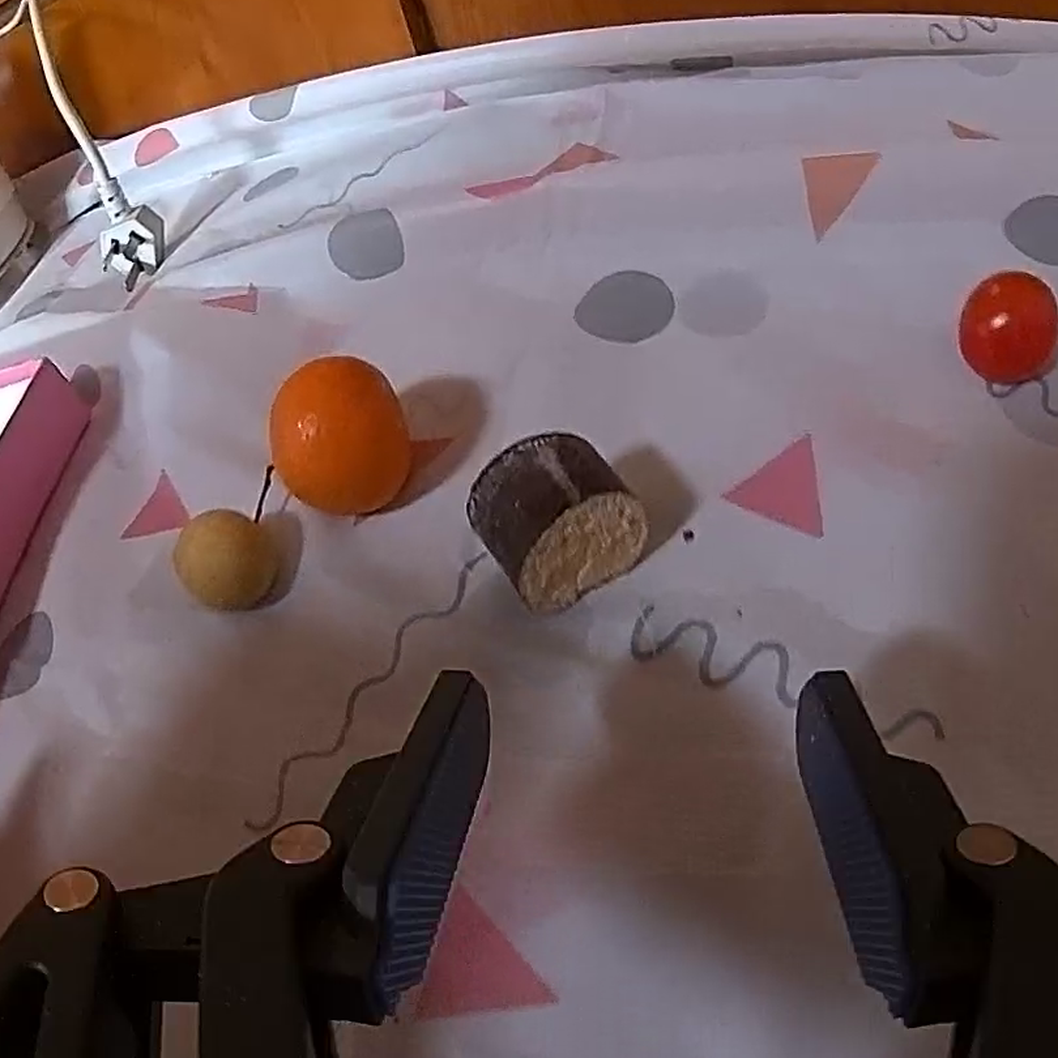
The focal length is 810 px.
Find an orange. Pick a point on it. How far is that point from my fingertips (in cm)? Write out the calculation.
Where the fingertips would meet: pixel (648, 696), depth ~ 12.9 cm
Orange: pixel (335, 426), depth ~ 18.4 cm
Ahead = object depth - fingertip depth = 18.4 - 12.9 = 5.5 cm
Right of the fingertips ~ -7.5 cm
Down from the fingertips ~ -4.8 cm
Straight-line distance = sqrt(ahead**2 + right**2 + down**2) = sqrt(5.5**2 + (-7.5)**2 + (-4.8)**2) = 10.5 cm
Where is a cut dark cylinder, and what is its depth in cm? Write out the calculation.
Position in the image: (553, 508)
Edges: (510, 447), (603, 583)
Apparent span = sqrt((603 - 510)**2 + (583 - 447)**2) = 165 px
True span ~ 3.6 cm
Distance from the camera = focal length * true span / apparent span = 810 * 3.6 / 165 = 17.7 cm
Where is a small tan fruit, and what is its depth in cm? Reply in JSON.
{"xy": [226, 562], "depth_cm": 17.8}
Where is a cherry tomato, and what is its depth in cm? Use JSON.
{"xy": [1010, 325], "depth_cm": 19.2}
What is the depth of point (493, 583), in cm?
18.6
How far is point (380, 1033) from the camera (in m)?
0.116
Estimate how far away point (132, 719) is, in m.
0.167
